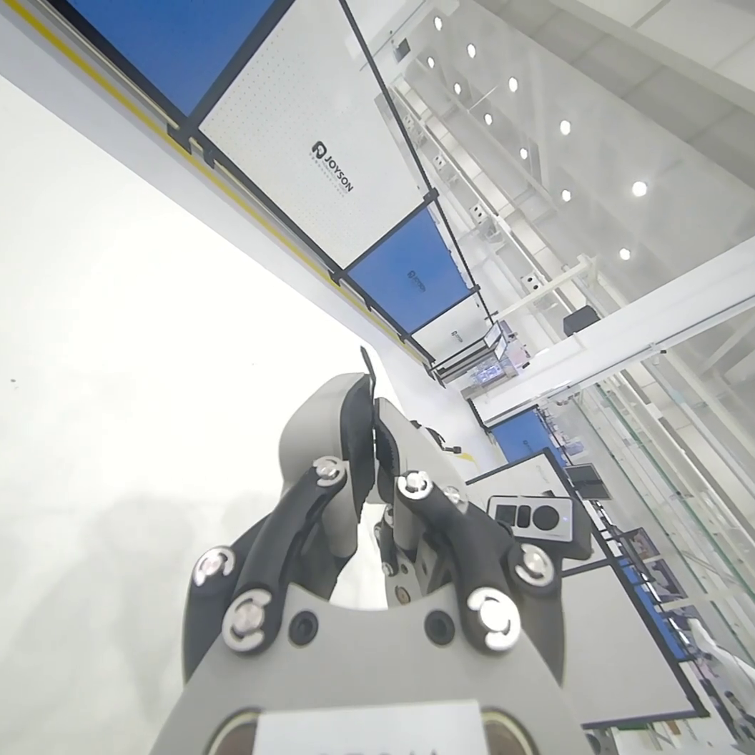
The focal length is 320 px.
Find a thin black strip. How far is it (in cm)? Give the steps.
Position in the image: (432, 195)
Edges: (343, 276), (436, 191)
Apparent span = √((436 - 343)² + (276 - 191)²) = 126 px
True span ≈ 90.2 cm
Depth = focal length · true span / apparent span = 320 · 90.2 / 126 = 229.1 cm
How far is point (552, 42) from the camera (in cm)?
340.1
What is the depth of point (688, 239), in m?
3.175
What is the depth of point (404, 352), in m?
3.369
